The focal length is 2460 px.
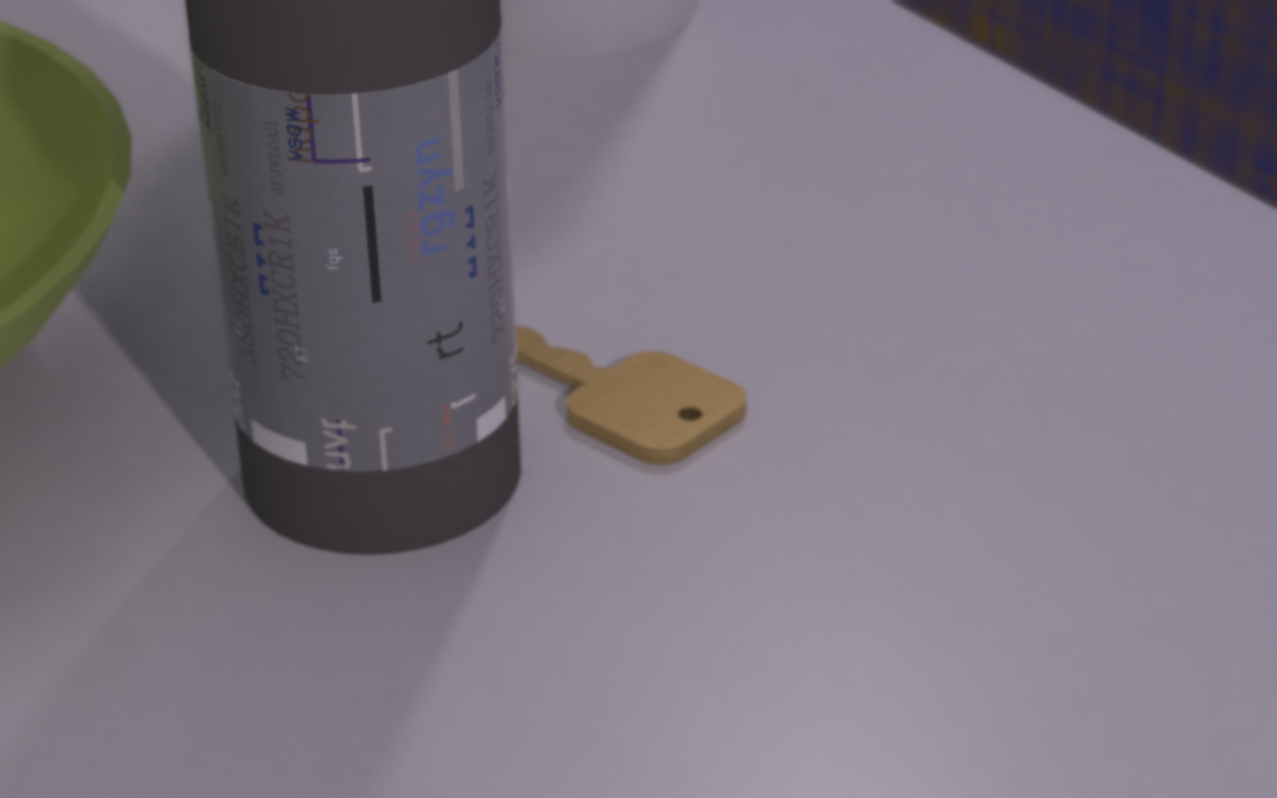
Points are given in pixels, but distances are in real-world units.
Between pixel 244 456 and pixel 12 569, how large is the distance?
3.7 centimetres

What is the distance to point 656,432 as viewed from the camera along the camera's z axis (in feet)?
1.25

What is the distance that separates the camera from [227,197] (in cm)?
33.6

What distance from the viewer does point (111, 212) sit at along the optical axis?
1.228 feet

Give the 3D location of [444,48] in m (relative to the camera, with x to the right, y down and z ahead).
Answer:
(-0.025, -0.046, 0.323)

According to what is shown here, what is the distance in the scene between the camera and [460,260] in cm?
34.1

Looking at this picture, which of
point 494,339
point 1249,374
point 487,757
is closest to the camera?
point 487,757

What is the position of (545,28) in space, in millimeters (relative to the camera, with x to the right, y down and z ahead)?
(-19, -75, 498)

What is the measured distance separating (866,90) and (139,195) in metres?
0.14

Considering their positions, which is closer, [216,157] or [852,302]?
[216,157]

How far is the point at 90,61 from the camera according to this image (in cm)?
50.3

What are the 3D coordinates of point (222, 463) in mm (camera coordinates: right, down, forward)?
(-64, 10, 381)

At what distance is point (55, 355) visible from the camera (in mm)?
408

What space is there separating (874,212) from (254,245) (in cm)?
14.5

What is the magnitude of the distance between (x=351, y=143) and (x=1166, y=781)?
13.5 cm

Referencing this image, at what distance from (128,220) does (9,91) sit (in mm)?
33

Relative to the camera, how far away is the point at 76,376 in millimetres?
402

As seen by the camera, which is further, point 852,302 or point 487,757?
point 852,302

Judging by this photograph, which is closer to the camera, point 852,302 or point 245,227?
point 245,227

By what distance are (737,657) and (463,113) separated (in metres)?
0.08

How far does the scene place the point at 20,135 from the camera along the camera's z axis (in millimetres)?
424

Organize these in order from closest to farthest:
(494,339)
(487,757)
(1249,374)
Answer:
(487,757) < (494,339) < (1249,374)

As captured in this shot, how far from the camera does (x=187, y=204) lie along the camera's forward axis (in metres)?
0.45
